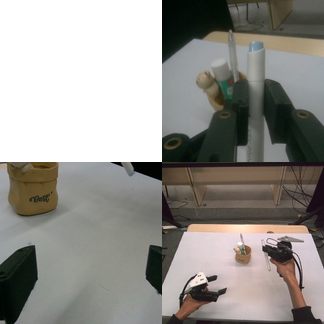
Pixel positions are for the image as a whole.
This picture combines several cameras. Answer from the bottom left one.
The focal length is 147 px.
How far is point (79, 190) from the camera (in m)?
0.354
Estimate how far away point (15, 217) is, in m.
0.247
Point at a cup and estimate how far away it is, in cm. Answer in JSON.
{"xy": [32, 192], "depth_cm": 22.4}
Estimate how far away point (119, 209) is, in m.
0.313
